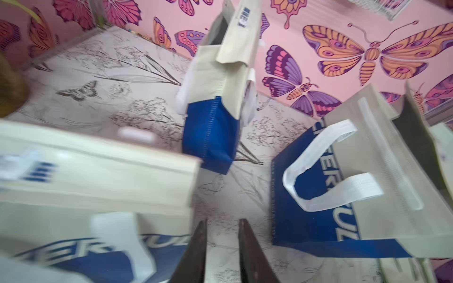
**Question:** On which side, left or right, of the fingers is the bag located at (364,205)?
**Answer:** right

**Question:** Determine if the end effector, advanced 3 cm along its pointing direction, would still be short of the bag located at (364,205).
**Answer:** yes

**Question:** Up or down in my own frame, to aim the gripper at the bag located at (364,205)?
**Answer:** down

